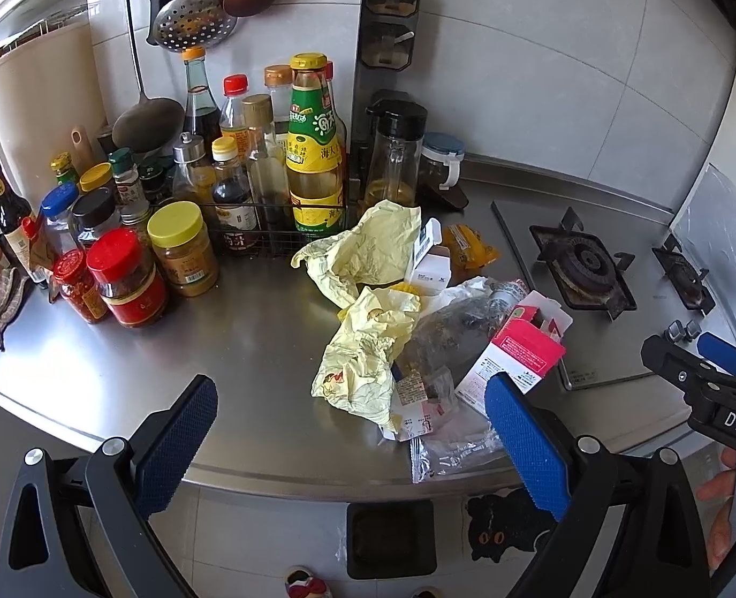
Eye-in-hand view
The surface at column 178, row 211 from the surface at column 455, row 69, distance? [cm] My estimate is 53.1 centimeters.
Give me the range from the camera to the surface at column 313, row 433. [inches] 12.3 inches, roughly.
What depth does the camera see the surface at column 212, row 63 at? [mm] Somewhere near 353 millimeters.
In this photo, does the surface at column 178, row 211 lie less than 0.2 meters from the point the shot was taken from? Nope
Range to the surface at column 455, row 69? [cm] 49.0 centimeters, roughly.
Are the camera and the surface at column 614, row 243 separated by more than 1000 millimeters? Nope
